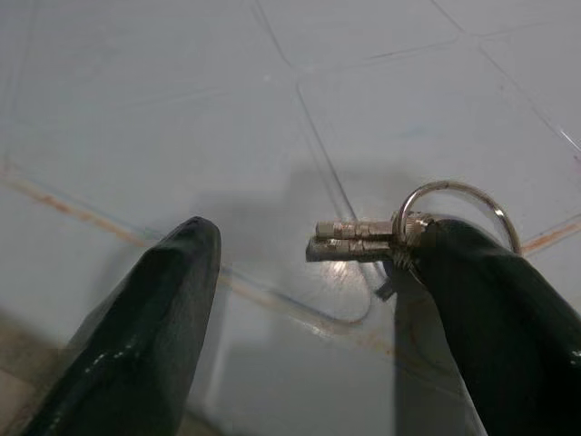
Camera distance of the surface at (444, 309)? Give it in cm. No need to be exact. 8
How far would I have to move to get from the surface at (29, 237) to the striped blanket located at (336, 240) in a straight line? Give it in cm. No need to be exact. not found
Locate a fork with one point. fork not visible
At which pixel can you see any keys, and how far away, in cm? (363, 238), 11 cm
Who's farther from the camera here, the surface at (282, 167) or the surface at (576, 118)? surface at (576, 118)
